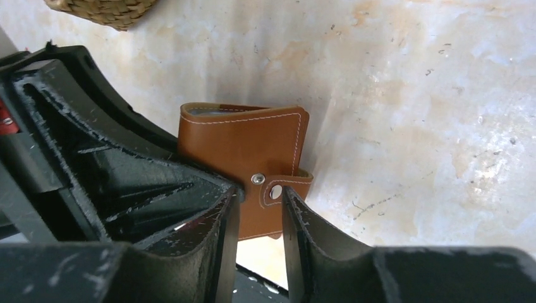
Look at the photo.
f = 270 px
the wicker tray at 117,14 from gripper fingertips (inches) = 6.9
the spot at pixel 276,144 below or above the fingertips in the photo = above
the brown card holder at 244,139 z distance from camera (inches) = 5.9
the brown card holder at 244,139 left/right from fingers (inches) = left: 0.3
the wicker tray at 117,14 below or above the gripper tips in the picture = above
